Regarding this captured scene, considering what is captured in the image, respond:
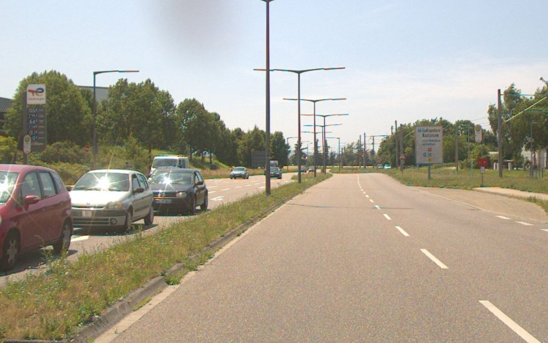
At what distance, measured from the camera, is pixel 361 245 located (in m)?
15.4

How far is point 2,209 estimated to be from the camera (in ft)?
38.5

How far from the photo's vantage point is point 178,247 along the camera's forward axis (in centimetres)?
1277

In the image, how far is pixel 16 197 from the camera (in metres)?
12.1

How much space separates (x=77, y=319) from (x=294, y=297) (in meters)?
3.01

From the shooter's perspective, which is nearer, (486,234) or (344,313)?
(344,313)

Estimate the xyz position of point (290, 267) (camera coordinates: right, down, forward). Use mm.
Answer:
(256, 1425, 11982)

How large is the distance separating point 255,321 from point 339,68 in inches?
2122

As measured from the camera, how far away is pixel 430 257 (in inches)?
527

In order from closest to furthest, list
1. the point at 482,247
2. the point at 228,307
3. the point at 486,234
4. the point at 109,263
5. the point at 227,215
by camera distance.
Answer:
the point at 228,307 → the point at 109,263 → the point at 482,247 → the point at 486,234 → the point at 227,215

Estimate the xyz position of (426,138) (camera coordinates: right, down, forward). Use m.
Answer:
(13.40, -2.79, 66.68)

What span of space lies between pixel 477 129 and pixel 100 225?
126 ft

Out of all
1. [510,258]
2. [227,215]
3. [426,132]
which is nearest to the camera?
[510,258]

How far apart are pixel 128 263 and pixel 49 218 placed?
293 centimetres

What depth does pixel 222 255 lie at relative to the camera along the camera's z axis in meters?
13.6

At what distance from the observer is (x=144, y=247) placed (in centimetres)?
1245

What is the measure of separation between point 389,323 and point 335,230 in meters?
11.5

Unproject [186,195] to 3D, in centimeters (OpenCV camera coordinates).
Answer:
(-279, 72, 2504)

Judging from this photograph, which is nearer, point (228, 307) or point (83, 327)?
point (83, 327)

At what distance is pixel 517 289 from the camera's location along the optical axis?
9.80 meters

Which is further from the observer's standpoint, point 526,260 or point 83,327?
point 526,260

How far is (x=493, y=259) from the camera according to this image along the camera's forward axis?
13.0 metres

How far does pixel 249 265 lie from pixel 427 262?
2942 mm
